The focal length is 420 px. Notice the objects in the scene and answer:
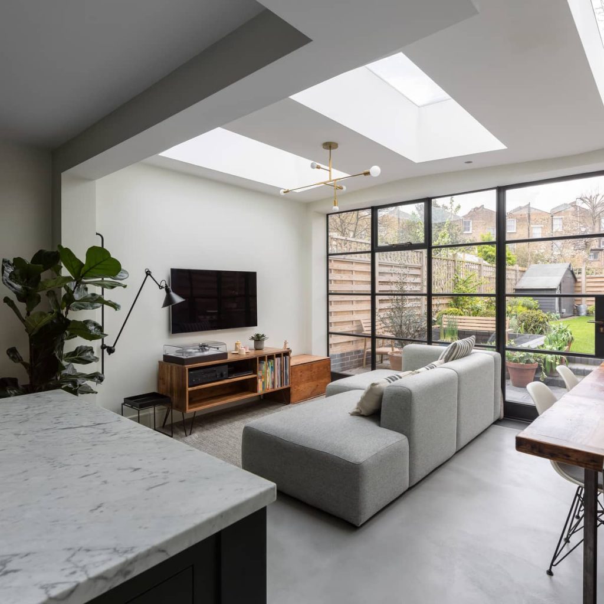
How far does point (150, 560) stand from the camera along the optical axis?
2.08ft

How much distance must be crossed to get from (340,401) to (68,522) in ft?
8.88

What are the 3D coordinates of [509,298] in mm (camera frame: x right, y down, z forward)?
(2140, -33, 4328)

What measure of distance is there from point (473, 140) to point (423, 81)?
71 centimetres

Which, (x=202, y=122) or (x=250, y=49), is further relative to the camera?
(x=202, y=122)

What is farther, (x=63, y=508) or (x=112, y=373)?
(x=112, y=373)

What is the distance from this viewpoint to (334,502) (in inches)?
94.0

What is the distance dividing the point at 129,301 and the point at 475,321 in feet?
11.7

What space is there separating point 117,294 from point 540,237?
408 centimetres

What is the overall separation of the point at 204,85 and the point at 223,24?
0.30 metres

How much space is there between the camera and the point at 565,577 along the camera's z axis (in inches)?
75.8

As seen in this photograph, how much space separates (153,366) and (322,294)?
257 cm

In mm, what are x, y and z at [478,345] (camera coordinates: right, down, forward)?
(1902, 467, 4516)

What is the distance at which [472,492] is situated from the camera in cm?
273

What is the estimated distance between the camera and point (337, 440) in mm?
2523

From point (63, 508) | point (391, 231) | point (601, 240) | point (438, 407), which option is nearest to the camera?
point (63, 508)

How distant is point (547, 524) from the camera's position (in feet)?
7.72

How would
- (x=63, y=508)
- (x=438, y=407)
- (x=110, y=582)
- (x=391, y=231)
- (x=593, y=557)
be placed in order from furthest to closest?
1. (x=391, y=231)
2. (x=438, y=407)
3. (x=593, y=557)
4. (x=63, y=508)
5. (x=110, y=582)

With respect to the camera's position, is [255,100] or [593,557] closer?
[593,557]

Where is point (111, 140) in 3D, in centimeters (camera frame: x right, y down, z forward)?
(-126, -107, 277)

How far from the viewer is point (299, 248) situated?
5633 millimetres

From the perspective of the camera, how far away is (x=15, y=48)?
2.05 metres

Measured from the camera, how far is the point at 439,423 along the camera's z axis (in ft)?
9.75
